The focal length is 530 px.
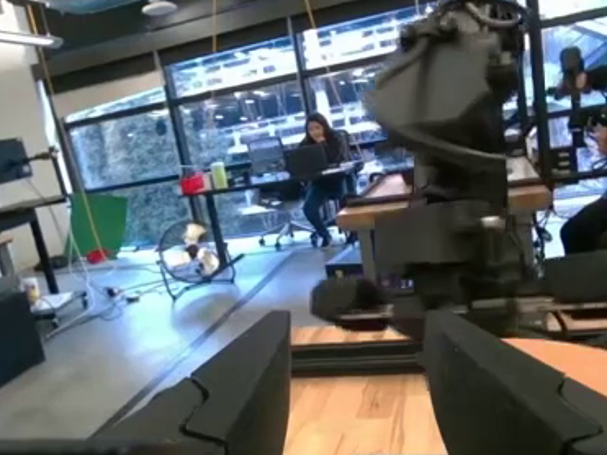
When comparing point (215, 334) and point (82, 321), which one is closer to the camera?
point (215, 334)

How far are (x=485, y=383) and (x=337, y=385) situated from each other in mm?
668

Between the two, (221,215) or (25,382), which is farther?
(221,215)

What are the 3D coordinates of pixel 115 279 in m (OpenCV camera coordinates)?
(-1.812, 0.500, 5.122)

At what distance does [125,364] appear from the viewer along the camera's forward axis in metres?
3.27

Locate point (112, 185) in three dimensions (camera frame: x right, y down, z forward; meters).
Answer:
(-1.942, -0.420, 5.429)

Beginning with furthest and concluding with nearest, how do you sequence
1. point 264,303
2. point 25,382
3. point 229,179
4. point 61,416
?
point 229,179 → point 264,303 → point 25,382 → point 61,416

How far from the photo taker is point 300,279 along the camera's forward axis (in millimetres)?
4283

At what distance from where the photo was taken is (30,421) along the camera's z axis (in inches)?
107.62

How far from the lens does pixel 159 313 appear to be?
162.93 inches

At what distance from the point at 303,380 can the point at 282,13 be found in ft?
14.73

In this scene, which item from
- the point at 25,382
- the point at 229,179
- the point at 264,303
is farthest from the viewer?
the point at 229,179

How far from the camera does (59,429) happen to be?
2599mm

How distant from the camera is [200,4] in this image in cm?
489.8

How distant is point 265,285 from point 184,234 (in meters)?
1.02

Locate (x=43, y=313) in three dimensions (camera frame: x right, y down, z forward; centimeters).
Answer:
(-205.0, 68.0, 417.6)

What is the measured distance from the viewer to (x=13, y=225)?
4070 millimetres

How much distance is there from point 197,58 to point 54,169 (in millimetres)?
1664

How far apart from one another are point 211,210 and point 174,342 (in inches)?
67.64

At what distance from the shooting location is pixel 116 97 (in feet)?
17.32

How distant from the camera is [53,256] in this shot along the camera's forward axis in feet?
16.25

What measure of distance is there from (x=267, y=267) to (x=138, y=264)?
4.593 ft

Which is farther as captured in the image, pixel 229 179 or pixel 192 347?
pixel 229 179
